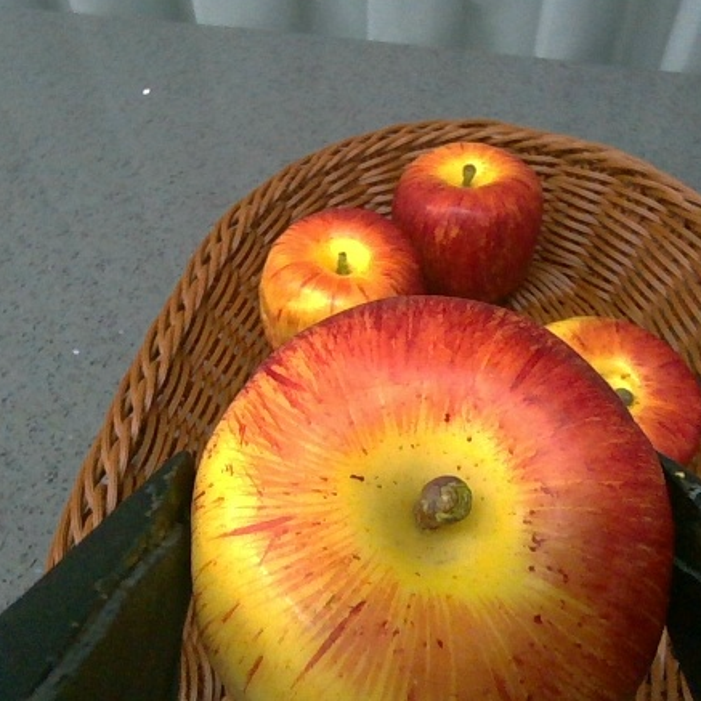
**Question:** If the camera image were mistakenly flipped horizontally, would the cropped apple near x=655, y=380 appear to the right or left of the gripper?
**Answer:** Left

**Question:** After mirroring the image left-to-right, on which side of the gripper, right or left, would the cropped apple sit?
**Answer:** Left

